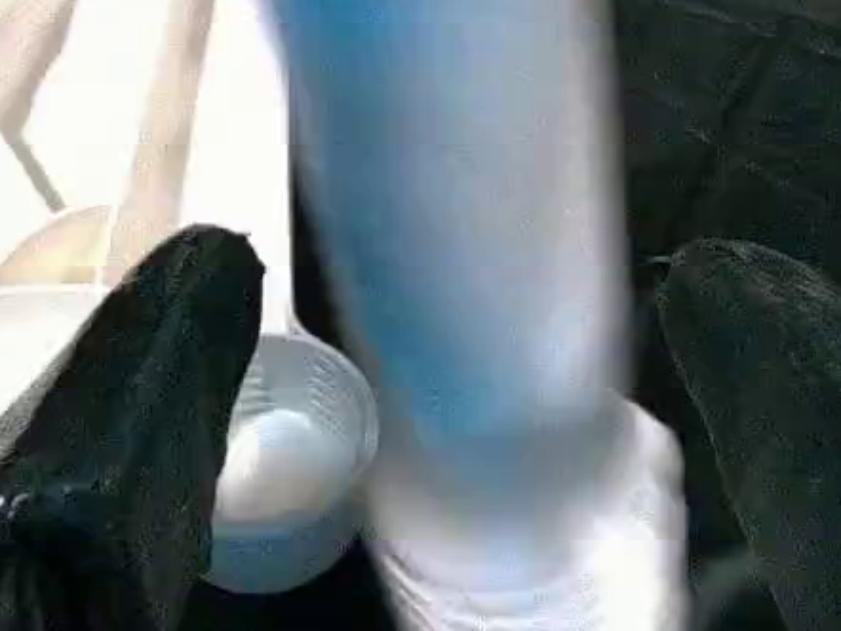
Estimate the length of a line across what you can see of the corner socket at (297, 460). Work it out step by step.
Physical span: about 5.9 cm
Edge pixels: (269, 594), (322, 345)
Span in pixels = sqrt((322 - 269)^2 + (594 - 345)^2) = 255 px
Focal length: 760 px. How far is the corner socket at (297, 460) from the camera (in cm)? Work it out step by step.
Distance = focal length * physical span / span in pixels = 760 * 5.9 / 255 = 17.6 cm
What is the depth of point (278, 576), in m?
0.17
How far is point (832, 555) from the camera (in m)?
0.07
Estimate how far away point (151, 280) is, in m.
0.08
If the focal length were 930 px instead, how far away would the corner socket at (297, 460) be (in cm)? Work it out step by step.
Distance = focal length * physical span / span in pixels = 930 * 5.9 / 255 = 21.5 cm
